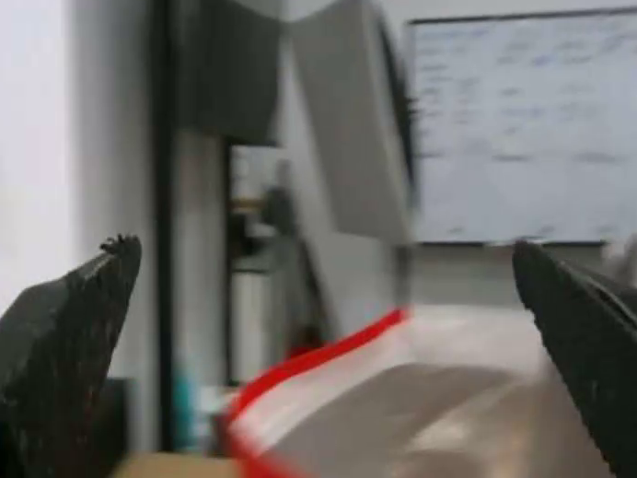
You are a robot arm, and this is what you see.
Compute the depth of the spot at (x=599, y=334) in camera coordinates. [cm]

9.5

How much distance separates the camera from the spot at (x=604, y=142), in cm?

270.5

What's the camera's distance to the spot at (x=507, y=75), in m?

2.699

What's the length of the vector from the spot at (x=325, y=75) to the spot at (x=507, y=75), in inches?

61.6

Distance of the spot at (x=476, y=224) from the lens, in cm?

275.1

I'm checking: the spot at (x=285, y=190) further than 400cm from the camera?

no

